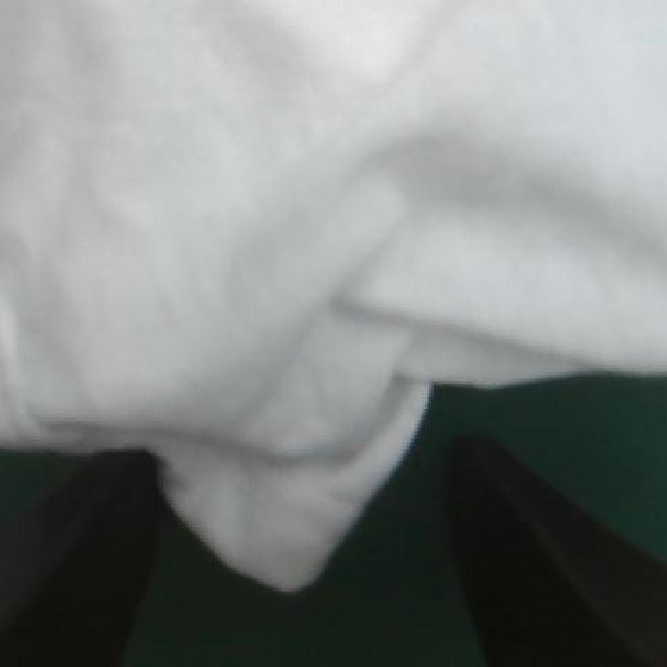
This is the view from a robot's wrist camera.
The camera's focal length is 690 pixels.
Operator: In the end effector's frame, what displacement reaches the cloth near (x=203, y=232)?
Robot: Left: 0.016 metres, up: 0.047 metres, back: 0.009 metres
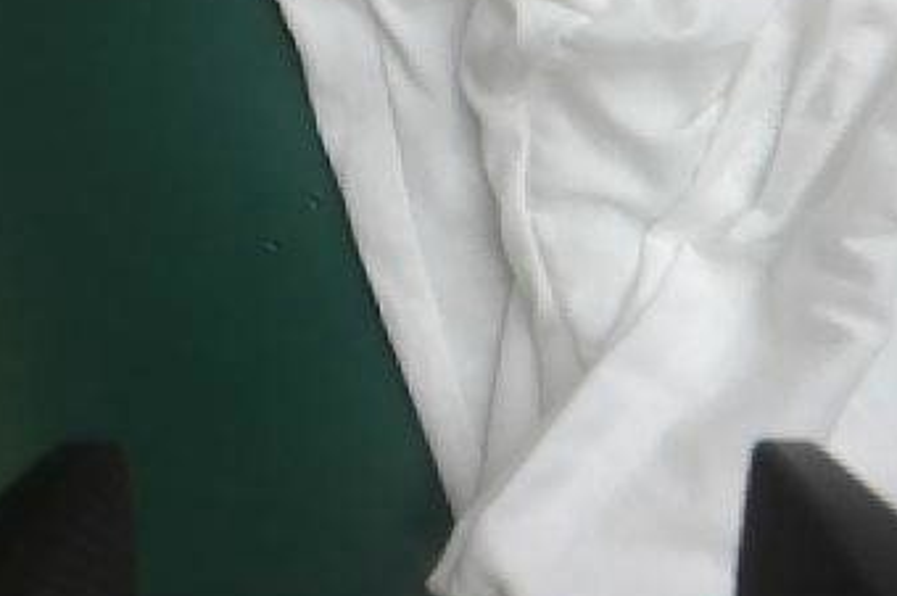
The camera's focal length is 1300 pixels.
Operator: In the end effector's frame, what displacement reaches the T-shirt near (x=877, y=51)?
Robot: Right: 0.095 metres, up: 0.000 metres, forward: 0.173 metres
